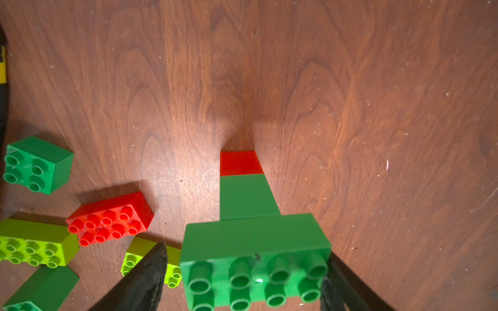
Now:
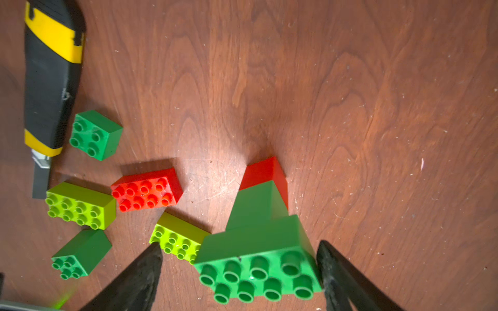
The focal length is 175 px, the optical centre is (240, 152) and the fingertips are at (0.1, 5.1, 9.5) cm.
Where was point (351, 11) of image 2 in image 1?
[315, 20]
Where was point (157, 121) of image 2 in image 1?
[114, 143]
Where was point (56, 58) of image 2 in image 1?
out of view
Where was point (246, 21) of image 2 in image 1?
[205, 31]
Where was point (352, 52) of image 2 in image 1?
[318, 62]
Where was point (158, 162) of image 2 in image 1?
[121, 186]
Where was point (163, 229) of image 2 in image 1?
[134, 257]
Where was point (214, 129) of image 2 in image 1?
[181, 147]
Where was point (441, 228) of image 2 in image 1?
[404, 220]
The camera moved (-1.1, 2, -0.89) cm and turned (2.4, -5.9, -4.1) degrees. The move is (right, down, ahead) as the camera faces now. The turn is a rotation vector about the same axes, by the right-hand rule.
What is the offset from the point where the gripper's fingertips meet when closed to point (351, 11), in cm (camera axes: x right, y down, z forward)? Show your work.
In image 1: (315, 20)
Lens distortion: small, but non-square pixels can throw off triangulation
Depth ≈ 13.2 cm
Right of the camera ≈ 8.5 cm
Down from the camera ≈ -9.9 cm
From the fingertips = (right, down, depth) - fingertips = (8.5, -9.9, 13.2) - (0.1, 5.1, 9.5) = (8.4, -15.0, 3.7) cm
Between the fingers? no
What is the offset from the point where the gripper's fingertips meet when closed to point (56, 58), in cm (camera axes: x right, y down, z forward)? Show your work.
In image 1: out of view, so can't triangulate
Depth ≈ 14.1 cm
Right of the camera ≈ -14.9 cm
Down from the camera ≈ -7.1 cm
From the fingertips = (right, down, depth) - fingertips = (-14.9, -7.1, 14.1) - (0.1, 5.1, 9.5) = (-15.0, -12.2, 4.6) cm
Between the fingers? no
